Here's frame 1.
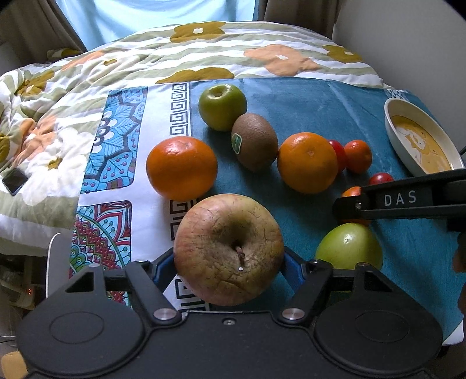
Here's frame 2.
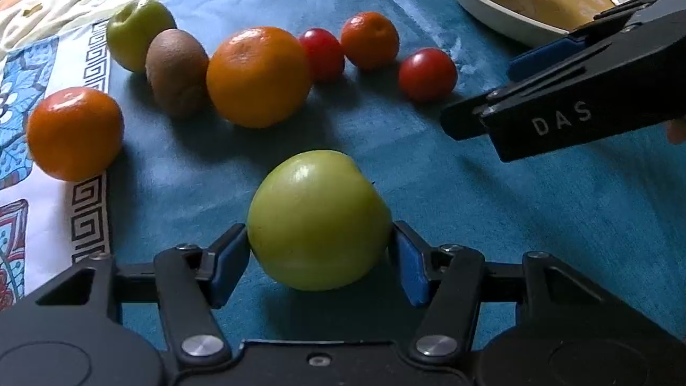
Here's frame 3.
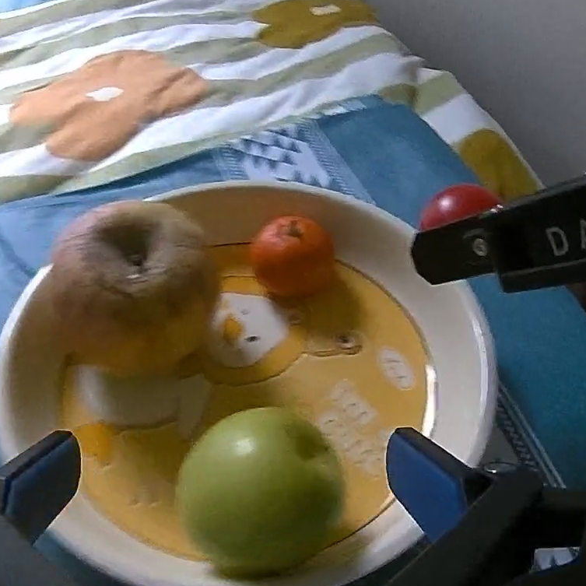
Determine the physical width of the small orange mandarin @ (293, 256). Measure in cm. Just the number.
4.0
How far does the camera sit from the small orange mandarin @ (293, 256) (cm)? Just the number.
26.2
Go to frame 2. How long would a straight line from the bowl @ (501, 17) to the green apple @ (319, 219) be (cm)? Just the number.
19.3
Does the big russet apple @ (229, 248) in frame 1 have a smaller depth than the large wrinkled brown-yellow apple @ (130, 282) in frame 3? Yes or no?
Yes
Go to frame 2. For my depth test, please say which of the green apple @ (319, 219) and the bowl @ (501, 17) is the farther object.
bowl
